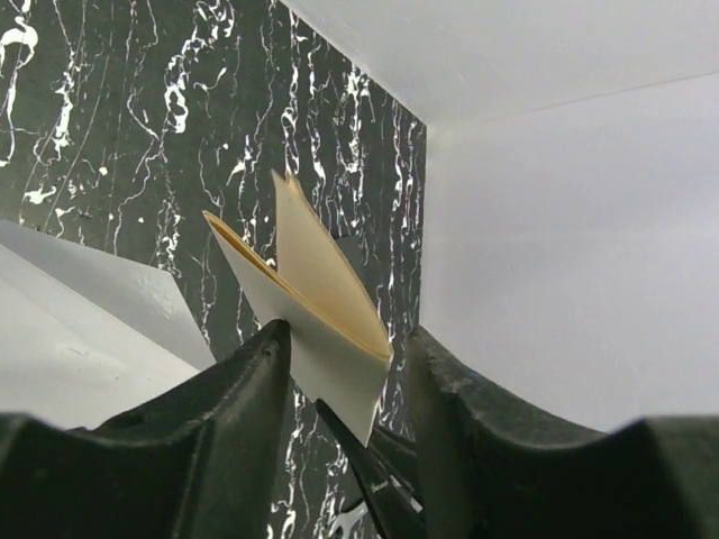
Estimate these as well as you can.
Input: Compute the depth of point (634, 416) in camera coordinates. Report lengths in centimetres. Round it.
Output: 72
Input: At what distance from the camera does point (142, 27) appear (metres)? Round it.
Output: 0.41
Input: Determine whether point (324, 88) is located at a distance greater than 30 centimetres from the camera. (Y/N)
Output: Y
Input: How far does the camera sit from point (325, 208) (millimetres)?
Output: 635
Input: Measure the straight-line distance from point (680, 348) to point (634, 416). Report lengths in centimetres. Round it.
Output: 12
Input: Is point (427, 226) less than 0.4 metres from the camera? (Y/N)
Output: N
